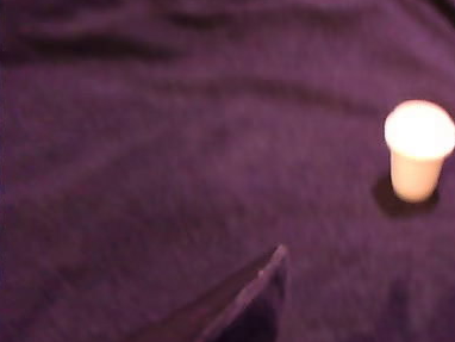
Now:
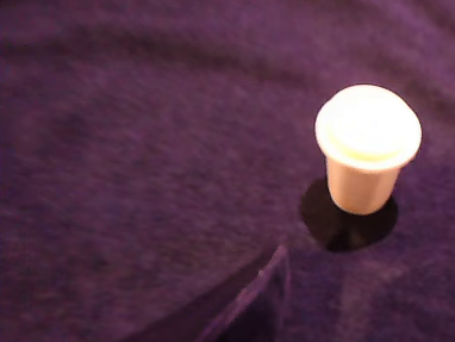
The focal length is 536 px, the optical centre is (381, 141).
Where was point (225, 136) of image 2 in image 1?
[322, 146]
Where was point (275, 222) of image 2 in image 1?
[354, 198]
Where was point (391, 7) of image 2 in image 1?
[443, 67]
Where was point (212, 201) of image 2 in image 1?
[312, 184]
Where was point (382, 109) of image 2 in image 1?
[431, 120]
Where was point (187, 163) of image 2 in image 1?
[296, 160]
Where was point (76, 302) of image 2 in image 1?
[226, 232]
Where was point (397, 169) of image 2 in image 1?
[440, 162]
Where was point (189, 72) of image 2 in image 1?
[299, 105]
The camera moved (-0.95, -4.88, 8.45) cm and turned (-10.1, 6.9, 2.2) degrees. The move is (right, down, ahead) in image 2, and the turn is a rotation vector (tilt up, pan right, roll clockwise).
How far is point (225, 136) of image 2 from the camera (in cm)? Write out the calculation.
Match in image 1: (322, 146)
Lens distortion: small
Without the rotation = (322, 146) rotated by (10.1, -6.9, -2.2) degrees = (252, 53)
Shift in y = 53 - 136 = -83 px
Pixels from centre = 53 - 141 = -88 px
Depth = (focal length * move down - pixels from centre * move ahead) / shift = (536 * (-4.88) - (-88) * 8.45) / (-83) = (-2615.68 - (-743.6)) / (-83) = -1872.08 / (-83) = 22.6 cm
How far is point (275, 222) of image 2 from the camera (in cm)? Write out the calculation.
Match in image 1: (354, 198)
Lens distortion: small
Without the rotation = (354, 198) rotated by (10.1, -6.9, -2.2) degrees = (289, 106)
Shift in y = 106 - 222 = -116 px
Pixels from centre = 106 - 141 = -35 px
Depth = (focal length * move down - pixels from centre * move ahead) / shift = (536 * (-4.88) - (-35) * 8.45) / (-116) = (-2615.68 - (-295.75)) / (-116) = -2319.93 / (-116) = 20.0 cm
